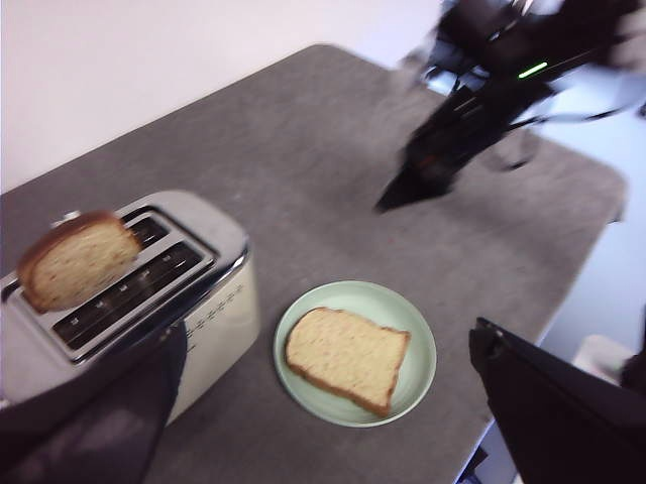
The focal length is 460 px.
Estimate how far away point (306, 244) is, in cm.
71.0
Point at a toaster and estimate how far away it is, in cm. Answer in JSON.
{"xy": [189, 276], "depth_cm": 43.8}
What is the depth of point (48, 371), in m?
0.374
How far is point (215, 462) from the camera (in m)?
0.492
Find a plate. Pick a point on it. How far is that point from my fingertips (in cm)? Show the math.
Where the fingertips would meet: at (334, 352), depth ≈ 12.3 cm
Plate: at (368, 299), depth ≈ 63.1 cm
Forward = object depth - fingertip depth = 63.1 - 12.3 = 50.8 cm
Right of the fingertips ≈ 5.2 cm
Down from the fingertips ≈ 5.0 cm
Total distance = sqrt(forward^2 + right^2 + down^2) = sqrt(50.8^2 + 5.2^2 + 5.0^2) = 51.3 cm
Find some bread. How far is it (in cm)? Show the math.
Pixel: (346, 355)
Opposite edges: (289, 337), (397, 375)
Span in pixels = sqrt((397 - 289)^2 + (375 - 337)^2) = 114 px
Physical span ≈ 13.8 cm
Depth = focal length * physical span / span in pixels = 460 * 13.8 / 114 = 55.7 cm
